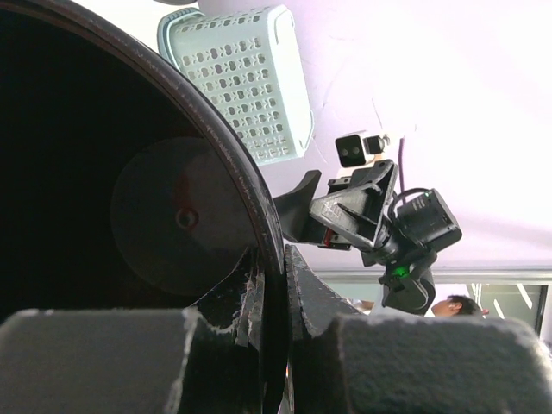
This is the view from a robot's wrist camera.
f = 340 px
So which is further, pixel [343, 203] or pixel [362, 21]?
pixel [362, 21]
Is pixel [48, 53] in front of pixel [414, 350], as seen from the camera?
no
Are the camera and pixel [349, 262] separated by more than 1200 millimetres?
no
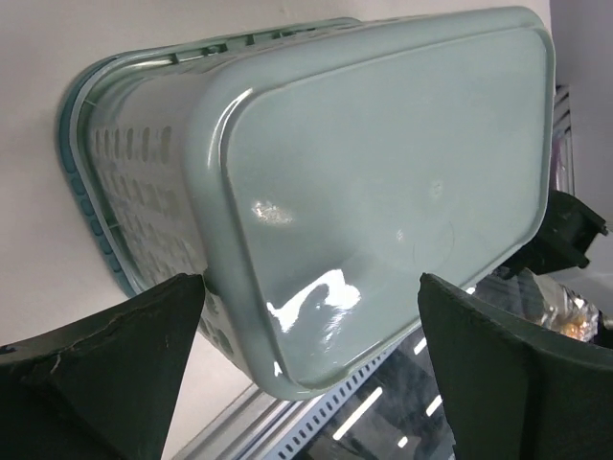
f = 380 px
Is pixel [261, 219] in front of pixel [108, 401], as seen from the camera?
no
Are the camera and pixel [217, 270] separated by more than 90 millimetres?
yes
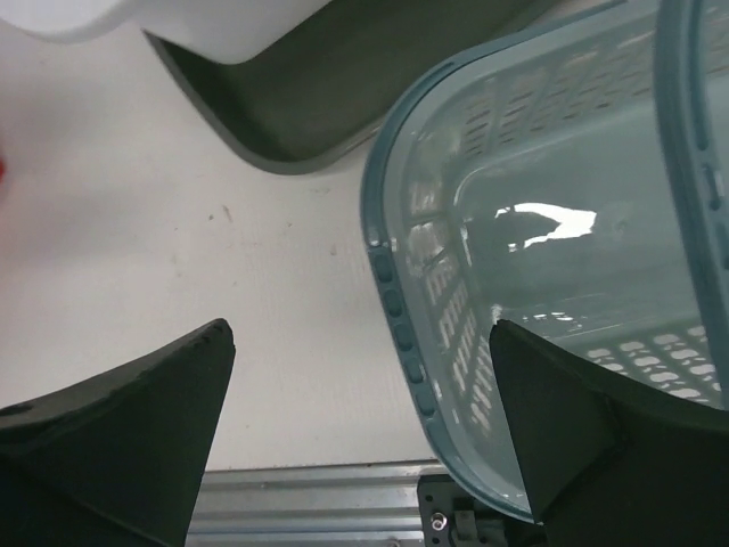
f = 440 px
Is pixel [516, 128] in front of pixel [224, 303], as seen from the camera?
yes
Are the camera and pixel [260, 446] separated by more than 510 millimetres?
no
